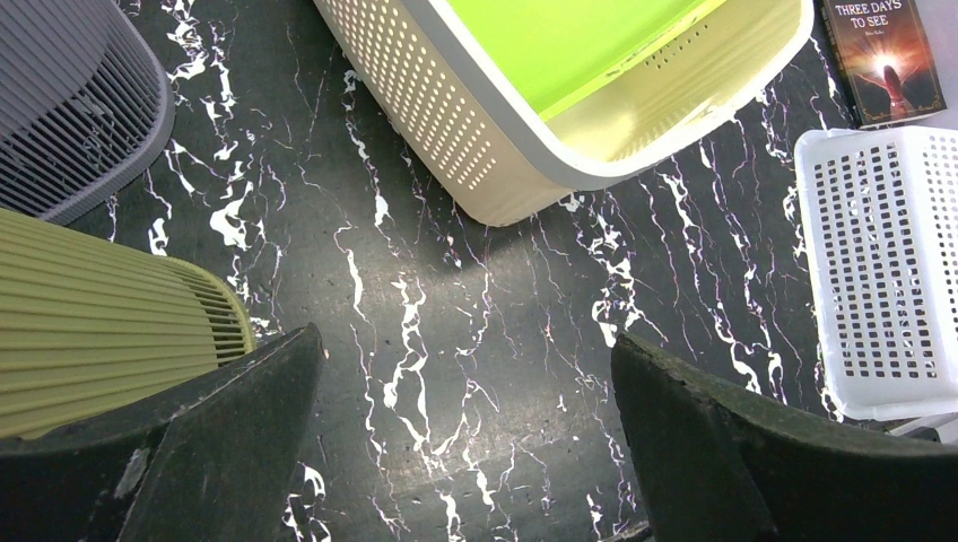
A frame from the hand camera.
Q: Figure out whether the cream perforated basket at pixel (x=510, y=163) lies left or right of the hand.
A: right
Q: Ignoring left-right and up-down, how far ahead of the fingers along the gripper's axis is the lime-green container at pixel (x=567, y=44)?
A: 12.3in
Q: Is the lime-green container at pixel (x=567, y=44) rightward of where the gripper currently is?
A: yes
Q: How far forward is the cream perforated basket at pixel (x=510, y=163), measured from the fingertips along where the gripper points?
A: 6.8in
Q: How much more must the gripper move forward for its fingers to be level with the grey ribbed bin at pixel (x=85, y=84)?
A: 7.6in
